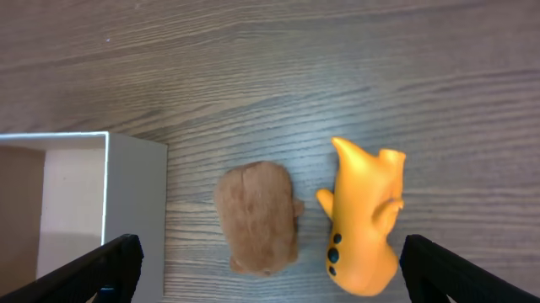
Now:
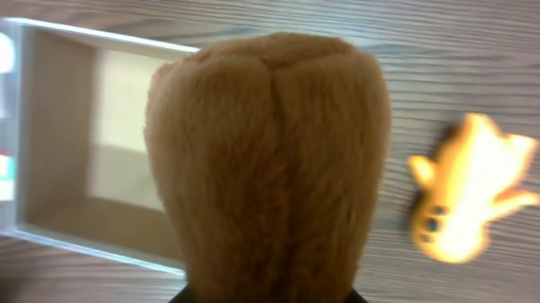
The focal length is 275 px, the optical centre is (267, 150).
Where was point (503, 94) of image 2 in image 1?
[384, 118]
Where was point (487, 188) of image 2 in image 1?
[367, 205]
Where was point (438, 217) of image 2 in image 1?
[335, 245]
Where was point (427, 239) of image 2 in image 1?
[334, 271]
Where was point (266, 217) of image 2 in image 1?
moved
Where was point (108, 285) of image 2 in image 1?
out of view
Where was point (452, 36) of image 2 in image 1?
[324, 80]
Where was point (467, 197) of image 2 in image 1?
[354, 219]
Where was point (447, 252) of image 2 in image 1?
[352, 281]
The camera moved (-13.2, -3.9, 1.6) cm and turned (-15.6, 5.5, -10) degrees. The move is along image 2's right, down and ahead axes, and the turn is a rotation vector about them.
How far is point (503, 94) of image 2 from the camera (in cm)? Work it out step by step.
Same point in image 1: (384, 118)
Lens distortion: small
Corrected for the turn = (384, 118) rotated by (15.6, -5.5, 10) degrees = (370, 61)
Shift in x = 370 - 503 = -133 px
Pixels from centre = 370 - 267 = 103 px
Depth = (focal length * move right - pixels from centre * move ahead) / shift = (275 * (-13.2) - 103 * 1.6) / (-133) = (-3630 - 164.8) / (-133) = -3794.8 / (-133) = 28.5 cm
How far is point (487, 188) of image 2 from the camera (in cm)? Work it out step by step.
Same point in image 1: (367, 205)
Lens distortion: small
Corrected for the turn = (367, 205) rotated by (15.6, -5.5, 10) degrees = (332, 143)
Shift in x = 332 - 487 = -155 px
Pixels from centre = 332 - 267 = 65 px
Depth = (focal length * move right - pixels from centre * move ahead) / shift = (275 * (-13.2) - 65 * 1.6) / (-155) = (-3630 - 104) / (-155) = -3734 / (-155) = 24.1 cm
